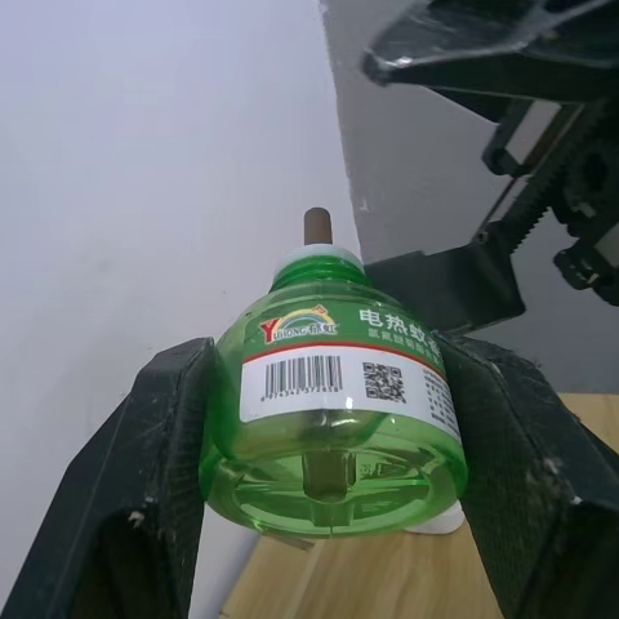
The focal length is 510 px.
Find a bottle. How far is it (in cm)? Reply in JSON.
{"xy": [330, 435], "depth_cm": 6.8}
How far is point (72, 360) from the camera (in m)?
0.27
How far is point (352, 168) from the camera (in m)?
0.67
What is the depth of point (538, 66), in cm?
8.0
